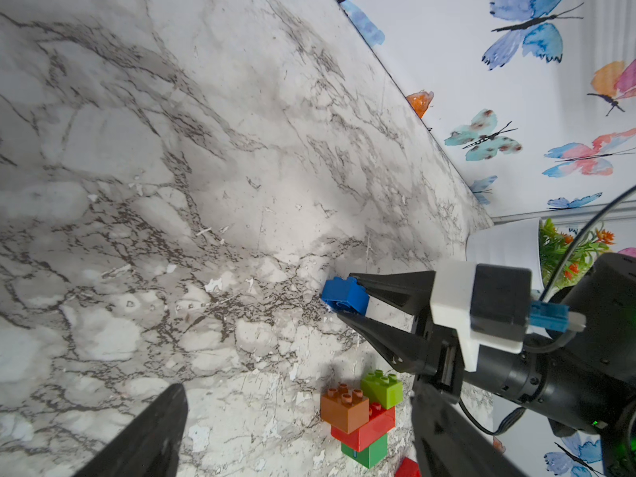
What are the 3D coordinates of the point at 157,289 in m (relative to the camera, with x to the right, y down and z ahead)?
(-0.099, 0.029, 0.156)

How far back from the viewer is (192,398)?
0.544 ft

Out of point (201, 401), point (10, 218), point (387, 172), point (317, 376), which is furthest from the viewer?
point (387, 172)

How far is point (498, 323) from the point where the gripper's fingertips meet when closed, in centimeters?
10.6

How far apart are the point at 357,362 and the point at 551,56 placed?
0.45 m

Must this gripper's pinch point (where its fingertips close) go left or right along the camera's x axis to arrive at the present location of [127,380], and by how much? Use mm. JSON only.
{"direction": "left", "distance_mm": 100}

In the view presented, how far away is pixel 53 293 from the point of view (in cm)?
12.2

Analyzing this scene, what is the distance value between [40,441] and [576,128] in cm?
72.6

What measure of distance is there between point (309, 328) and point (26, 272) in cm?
19.4

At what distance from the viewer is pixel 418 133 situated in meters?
0.46

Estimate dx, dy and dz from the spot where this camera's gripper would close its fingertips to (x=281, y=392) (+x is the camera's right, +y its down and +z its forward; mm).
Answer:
(-24, 67, 123)

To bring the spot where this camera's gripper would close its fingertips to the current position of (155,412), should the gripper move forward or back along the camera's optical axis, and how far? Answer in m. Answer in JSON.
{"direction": "back", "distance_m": 0.021}

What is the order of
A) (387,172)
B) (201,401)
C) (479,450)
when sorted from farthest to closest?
1. (387,172)
2. (201,401)
3. (479,450)

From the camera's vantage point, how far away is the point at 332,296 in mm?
246

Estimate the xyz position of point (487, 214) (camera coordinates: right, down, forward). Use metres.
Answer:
(0.441, -0.057, 0.740)

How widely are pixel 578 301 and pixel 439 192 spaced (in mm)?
341

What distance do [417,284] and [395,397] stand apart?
129 mm

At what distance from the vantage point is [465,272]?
0.486 feet

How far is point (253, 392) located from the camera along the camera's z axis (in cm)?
19.8

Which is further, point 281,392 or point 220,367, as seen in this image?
point 281,392

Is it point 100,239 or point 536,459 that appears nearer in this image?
point 100,239

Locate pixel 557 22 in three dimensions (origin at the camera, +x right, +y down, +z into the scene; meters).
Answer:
(0.280, -0.238, 0.342)

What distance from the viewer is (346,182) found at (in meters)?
0.30

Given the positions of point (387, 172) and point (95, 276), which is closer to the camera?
point (95, 276)

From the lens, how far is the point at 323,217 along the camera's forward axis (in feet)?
0.89

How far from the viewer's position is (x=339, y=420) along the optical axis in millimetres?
230

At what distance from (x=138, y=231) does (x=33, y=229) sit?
4.5cm
